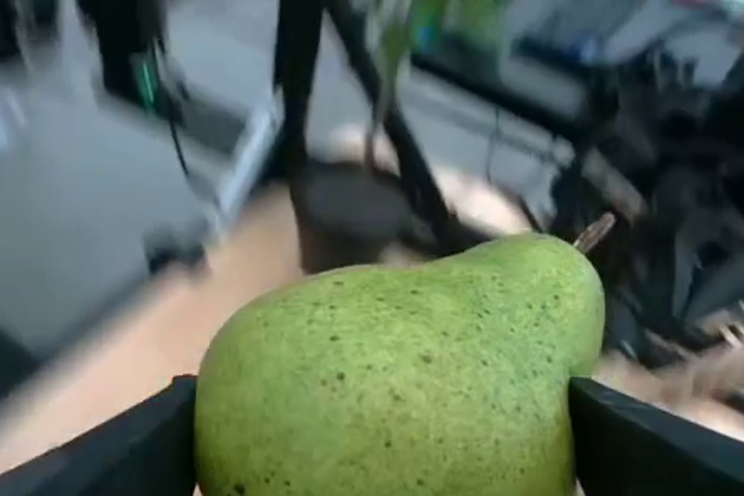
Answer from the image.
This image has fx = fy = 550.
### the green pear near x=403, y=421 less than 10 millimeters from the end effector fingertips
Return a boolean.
false

